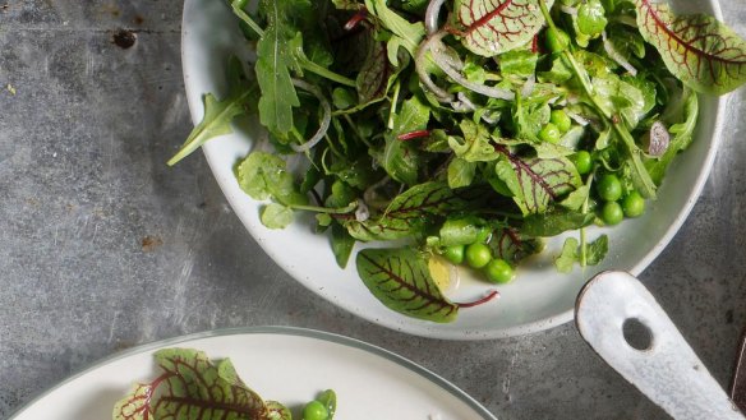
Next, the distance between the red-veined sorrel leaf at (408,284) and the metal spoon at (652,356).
The distance is about 10.1 cm.

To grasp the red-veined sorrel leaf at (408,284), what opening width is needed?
I'd say 2.5 cm.

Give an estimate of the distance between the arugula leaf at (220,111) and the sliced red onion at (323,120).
Around 4.3 cm.

